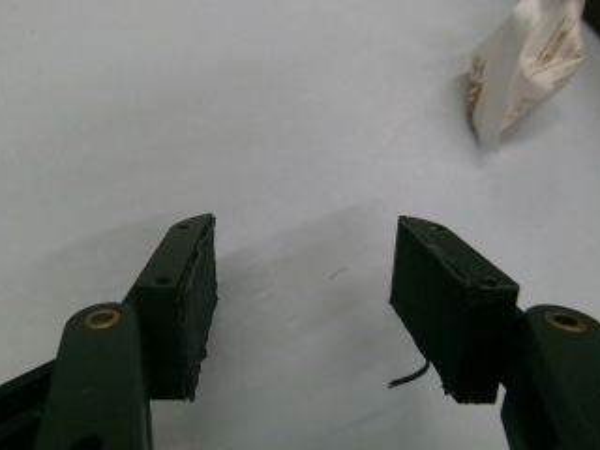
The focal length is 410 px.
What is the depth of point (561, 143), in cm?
14.4
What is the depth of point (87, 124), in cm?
13.1
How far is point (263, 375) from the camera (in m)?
0.11
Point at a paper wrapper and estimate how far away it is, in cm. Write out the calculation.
Pixel: (514, 66)
Edges: (492, 35), (554, 92)
Size in the image = √((554 − 492)² + (92 − 35)²) = 84 px
True size ≈ 2.6 cm
Distance = focal length × true size / size in the image = 410 × 2.6 / 84 = 12.7 cm
